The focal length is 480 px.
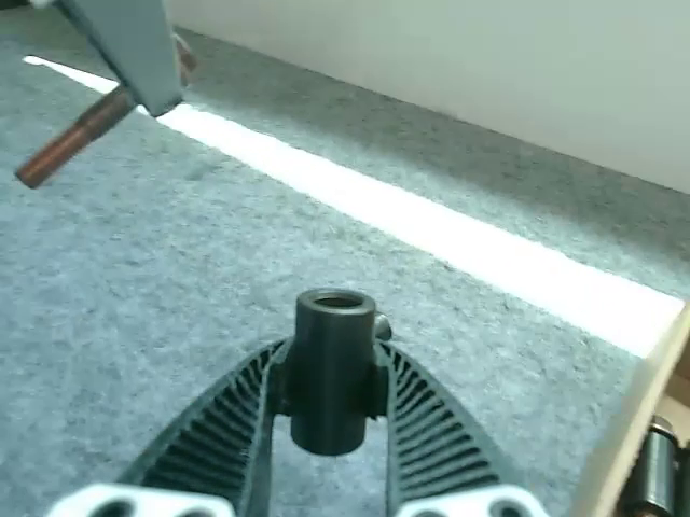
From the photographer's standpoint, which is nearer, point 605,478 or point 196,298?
point 605,478

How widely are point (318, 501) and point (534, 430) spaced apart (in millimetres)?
104

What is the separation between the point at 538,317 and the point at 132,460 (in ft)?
0.718

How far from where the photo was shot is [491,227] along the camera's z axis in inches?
13.44

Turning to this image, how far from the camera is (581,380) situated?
25.1 centimetres

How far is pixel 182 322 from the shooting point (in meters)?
0.254

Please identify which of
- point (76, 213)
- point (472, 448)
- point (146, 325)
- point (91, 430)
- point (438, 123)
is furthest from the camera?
point (438, 123)

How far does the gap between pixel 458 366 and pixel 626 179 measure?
0.266 metres

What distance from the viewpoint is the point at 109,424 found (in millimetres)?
210

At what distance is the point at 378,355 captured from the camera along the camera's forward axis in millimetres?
119

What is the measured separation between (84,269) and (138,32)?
0.594 feet

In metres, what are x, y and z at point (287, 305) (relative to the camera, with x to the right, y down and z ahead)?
(-0.039, 0.026, 0.269)

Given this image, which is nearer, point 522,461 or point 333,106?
point 522,461

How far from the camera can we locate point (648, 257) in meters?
0.334

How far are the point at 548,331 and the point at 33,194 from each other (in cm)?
33.3

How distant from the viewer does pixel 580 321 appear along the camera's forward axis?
0.927 feet

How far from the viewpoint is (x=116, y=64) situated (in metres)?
0.140

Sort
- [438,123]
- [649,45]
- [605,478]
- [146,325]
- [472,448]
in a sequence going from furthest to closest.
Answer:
[438,123]
[649,45]
[146,325]
[605,478]
[472,448]

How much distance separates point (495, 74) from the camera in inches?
16.93

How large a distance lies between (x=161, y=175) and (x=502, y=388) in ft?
0.885

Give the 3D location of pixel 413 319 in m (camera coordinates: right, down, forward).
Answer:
(0.031, 0.034, 0.271)

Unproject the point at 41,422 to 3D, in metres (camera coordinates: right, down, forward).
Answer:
(-0.135, 0.070, 0.208)

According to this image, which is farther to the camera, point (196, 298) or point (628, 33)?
point (628, 33)
